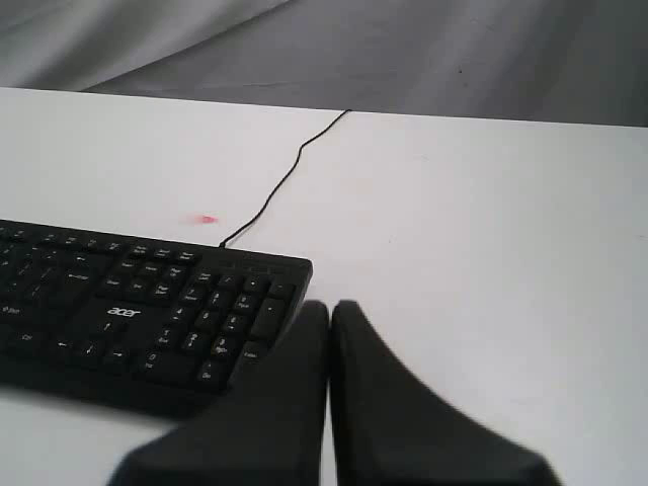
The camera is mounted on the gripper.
1. How far does the camera sit from the keyboard at (143, 305)?
[A] 16.2 cm
[B] 168.5 cm
[C] 77.2 cm
[D] 35.3 cm
[D] 35.3 cm
2. Would you say the spot at (641, 430) sits under 12 cm away from the camera?
[A] Yes
[B] No
[B] No
3. Would the spot at (491, 164) be farther from the viewpoint than the spot at (554, 417)?
[A] Yes
[B] No
[A] Yes
4. how far away is the spot at (518, 414) from the camera in this shot
[A] 30.7 cm
[B] 49.6 cm
[A] 30.7 cm
